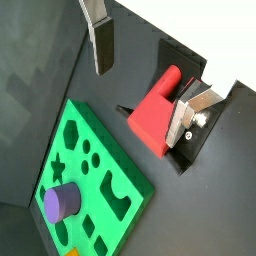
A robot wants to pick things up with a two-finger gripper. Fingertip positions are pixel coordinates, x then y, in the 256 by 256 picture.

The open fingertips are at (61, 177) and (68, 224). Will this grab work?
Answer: Yes

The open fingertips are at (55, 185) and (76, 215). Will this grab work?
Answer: Yes

